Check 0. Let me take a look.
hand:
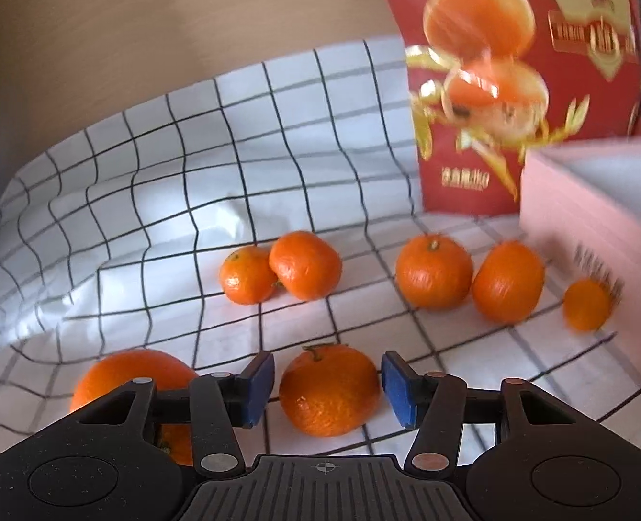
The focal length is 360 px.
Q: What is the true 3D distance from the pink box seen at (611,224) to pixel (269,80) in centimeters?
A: 28.8 cm
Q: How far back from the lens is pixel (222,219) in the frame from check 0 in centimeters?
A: 27.3 cm
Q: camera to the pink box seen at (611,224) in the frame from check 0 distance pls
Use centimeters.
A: 14.4 cm
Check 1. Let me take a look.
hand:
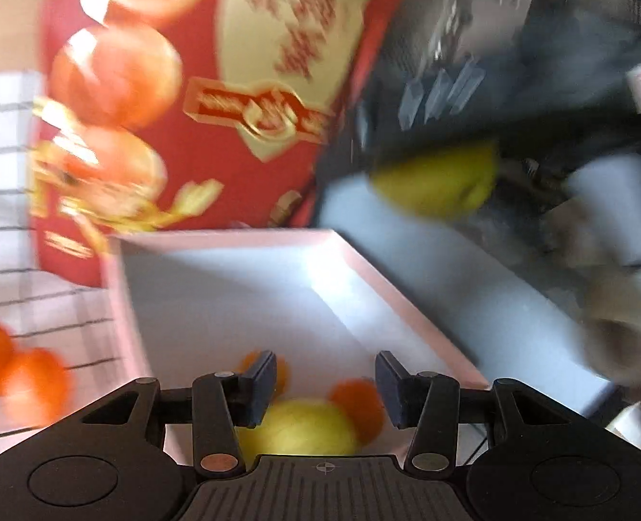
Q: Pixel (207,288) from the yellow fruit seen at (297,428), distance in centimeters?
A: 15.4 cm
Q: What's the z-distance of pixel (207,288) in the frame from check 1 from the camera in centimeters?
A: 27.5 cm
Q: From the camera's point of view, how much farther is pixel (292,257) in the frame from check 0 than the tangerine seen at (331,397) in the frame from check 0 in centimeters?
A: 8.2 cm
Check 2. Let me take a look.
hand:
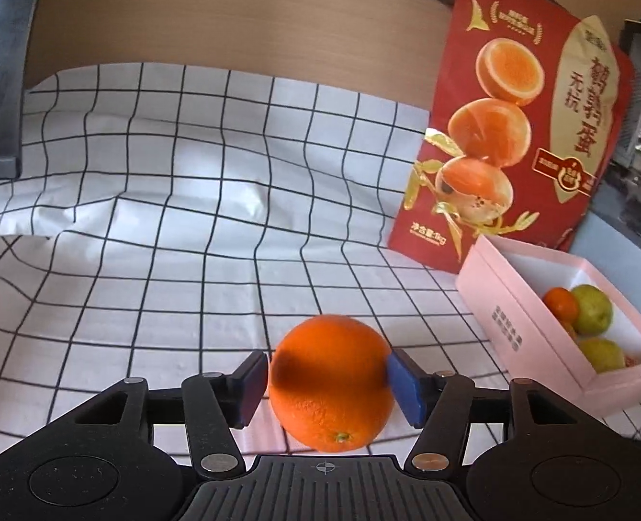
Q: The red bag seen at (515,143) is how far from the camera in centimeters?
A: 31.8 cm
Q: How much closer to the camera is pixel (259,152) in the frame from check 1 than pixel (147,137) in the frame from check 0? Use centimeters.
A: 4.6 cm
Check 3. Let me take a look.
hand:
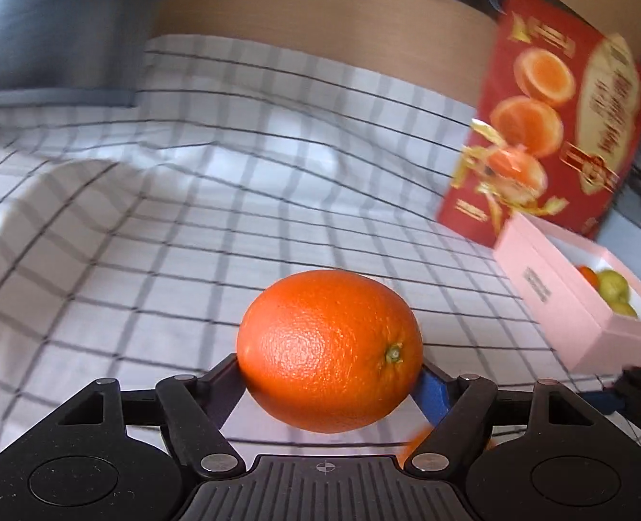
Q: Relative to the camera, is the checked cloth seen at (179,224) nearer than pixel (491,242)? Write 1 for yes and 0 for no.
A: 1
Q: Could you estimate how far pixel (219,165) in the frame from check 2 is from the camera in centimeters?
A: 31.4 cm
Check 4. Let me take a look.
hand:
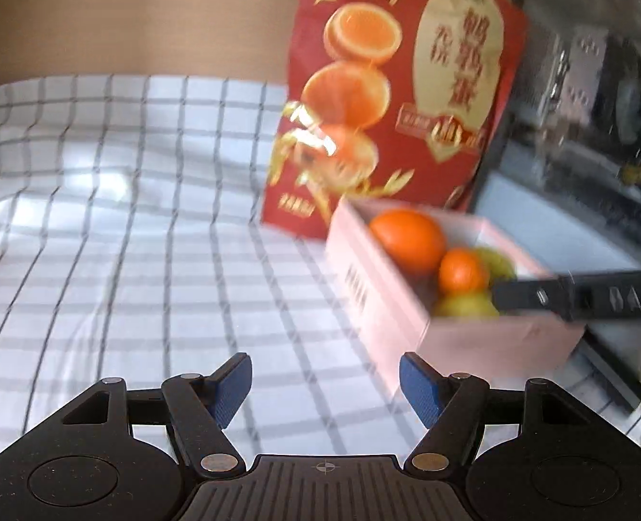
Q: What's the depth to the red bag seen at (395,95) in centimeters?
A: 33.8 cm
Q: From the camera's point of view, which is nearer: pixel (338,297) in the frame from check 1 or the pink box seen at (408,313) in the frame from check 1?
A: the pink box seen at (408,313) in the frame from check 1
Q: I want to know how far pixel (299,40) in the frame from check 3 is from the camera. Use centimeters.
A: 37.9 cm
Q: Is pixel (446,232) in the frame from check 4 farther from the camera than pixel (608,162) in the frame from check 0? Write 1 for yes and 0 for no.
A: 1
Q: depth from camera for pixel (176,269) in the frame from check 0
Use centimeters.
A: 26.5 cm
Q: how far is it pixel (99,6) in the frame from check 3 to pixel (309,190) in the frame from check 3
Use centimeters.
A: 29.5 cm
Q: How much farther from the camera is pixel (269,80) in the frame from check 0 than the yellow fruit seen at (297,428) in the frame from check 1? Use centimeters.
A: 13.9 cm
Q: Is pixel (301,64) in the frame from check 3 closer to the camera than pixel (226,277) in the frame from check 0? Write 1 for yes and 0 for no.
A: 0
